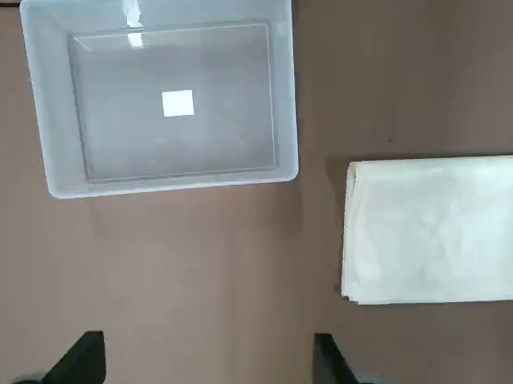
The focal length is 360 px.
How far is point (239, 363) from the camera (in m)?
0.601
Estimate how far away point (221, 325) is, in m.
0.591
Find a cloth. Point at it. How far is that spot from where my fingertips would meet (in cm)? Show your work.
Where the fingertips would meet: pixel (211, 338), depth ≈ 15.6 cm
Cloth: pixel (434, 229), depth ≈ 56.3 cm
Forward = object depth - fingertip depth = 56.3 - 15.6 = 40.7 cm
Right of the fingertips ≈ 33.2 cm
Down from the fingertips ≈ -4.1 cm
Straight-line distance = √(forward² + right² + down²) = √(40.7² + 33.2² + (-4.1)²) = 52.7 cm
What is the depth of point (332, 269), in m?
0.581
